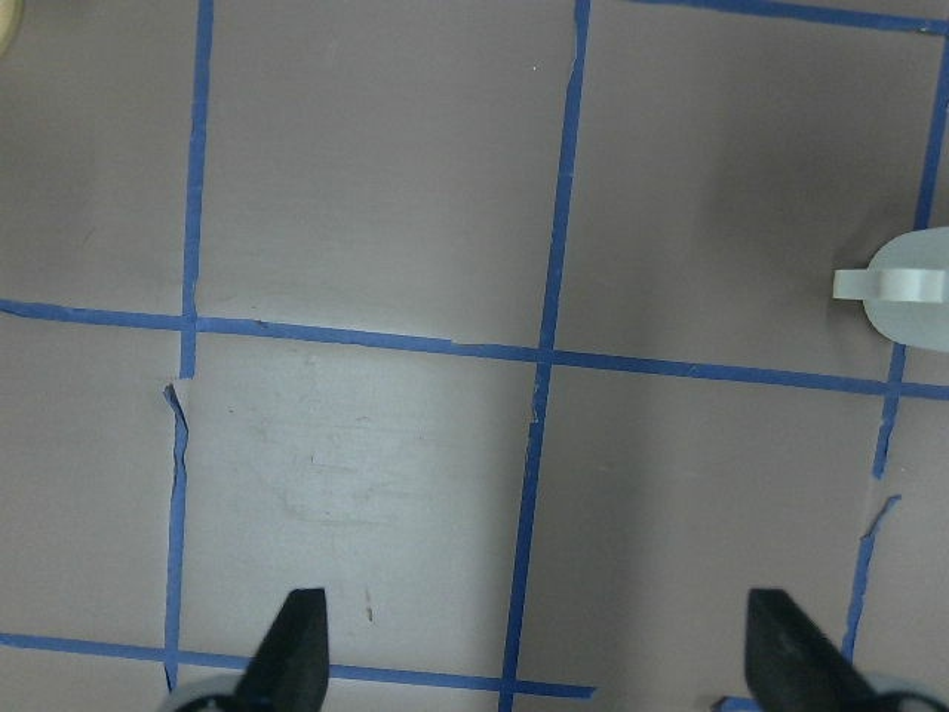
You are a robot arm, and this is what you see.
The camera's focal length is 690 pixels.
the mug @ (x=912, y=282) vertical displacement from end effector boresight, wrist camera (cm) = 7 up
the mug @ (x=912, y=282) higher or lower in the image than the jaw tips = higher
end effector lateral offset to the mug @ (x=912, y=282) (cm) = 22 to the right
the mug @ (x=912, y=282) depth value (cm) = 37
